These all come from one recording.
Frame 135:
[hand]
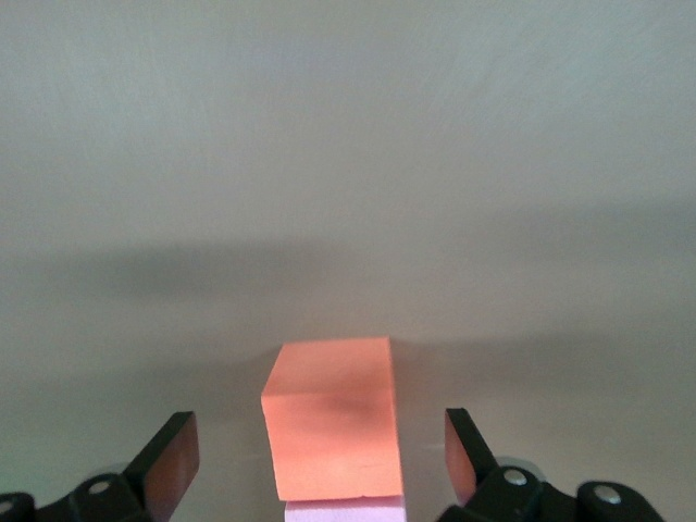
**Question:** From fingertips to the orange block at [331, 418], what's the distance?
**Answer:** 3.1 centimetres

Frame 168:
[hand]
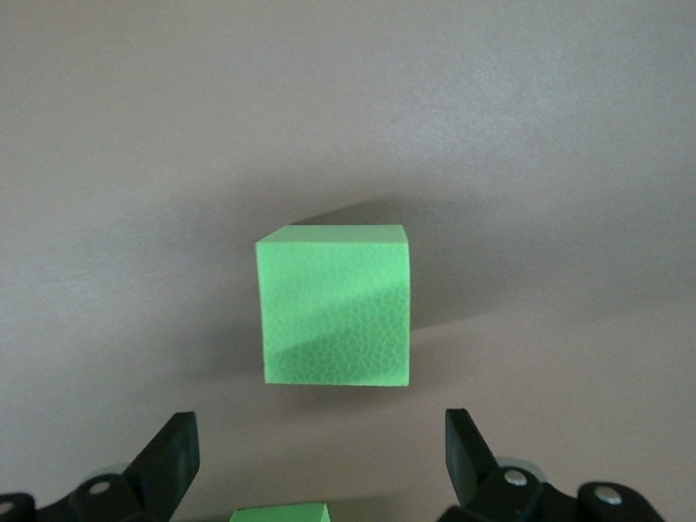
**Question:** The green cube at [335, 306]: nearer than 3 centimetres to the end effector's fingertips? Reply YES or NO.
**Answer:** NO

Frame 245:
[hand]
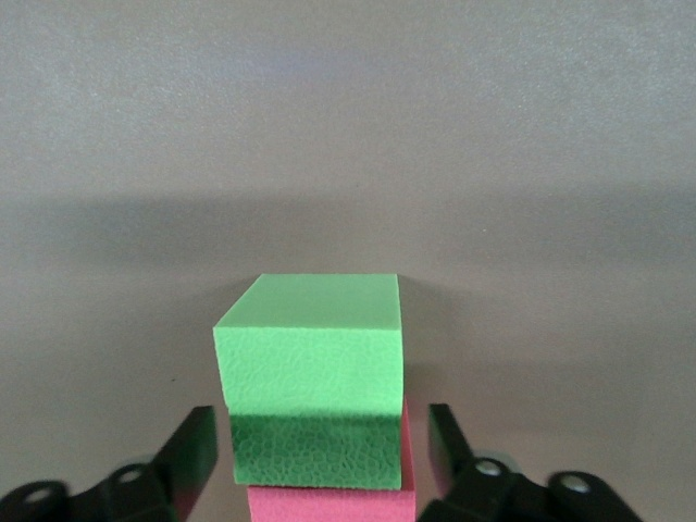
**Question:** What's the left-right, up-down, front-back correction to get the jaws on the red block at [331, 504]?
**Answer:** right 0.4 centimetres; down 1.8 centimetres; back 2.6 centimetres

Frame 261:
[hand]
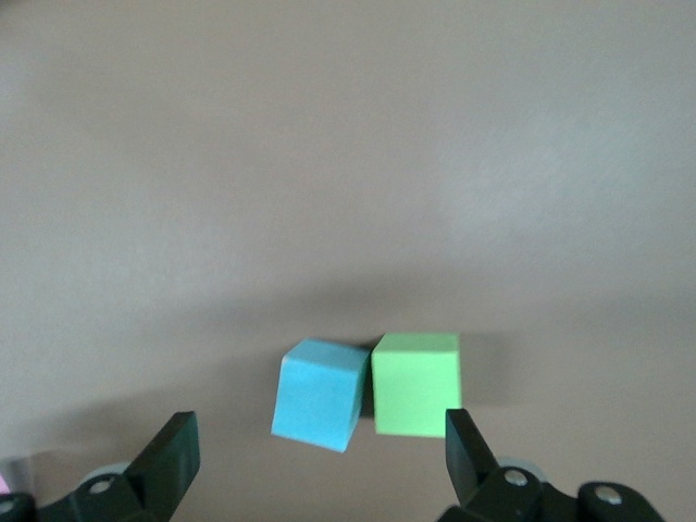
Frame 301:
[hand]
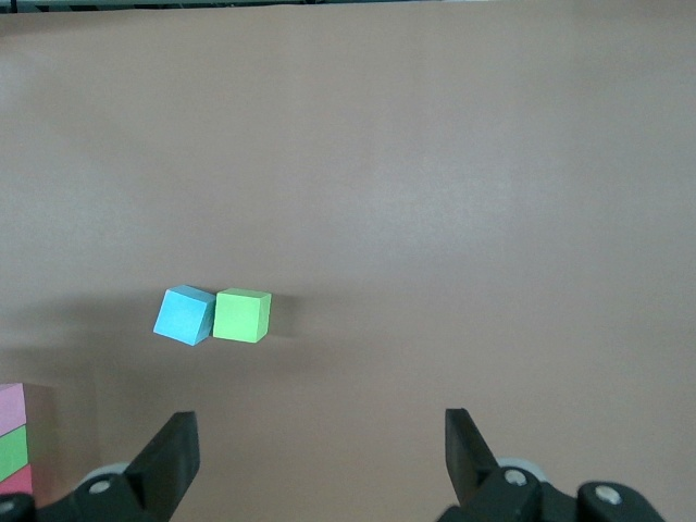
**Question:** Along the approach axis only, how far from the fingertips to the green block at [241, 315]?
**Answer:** 39.0 centimetres

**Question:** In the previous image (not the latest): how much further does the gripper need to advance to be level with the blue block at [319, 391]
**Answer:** 14.3 centimetres

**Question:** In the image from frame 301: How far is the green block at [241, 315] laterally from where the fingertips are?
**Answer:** left 13.1 centimetres

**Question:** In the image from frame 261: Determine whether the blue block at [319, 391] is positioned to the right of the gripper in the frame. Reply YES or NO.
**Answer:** NO

